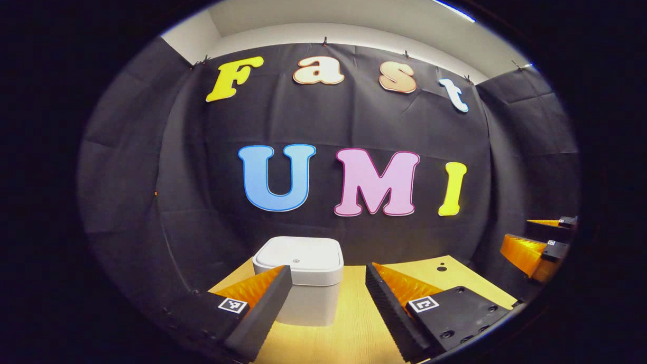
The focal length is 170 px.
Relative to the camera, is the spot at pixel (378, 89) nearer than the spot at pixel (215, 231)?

yes

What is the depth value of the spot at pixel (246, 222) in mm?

721

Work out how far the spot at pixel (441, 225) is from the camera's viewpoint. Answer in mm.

674

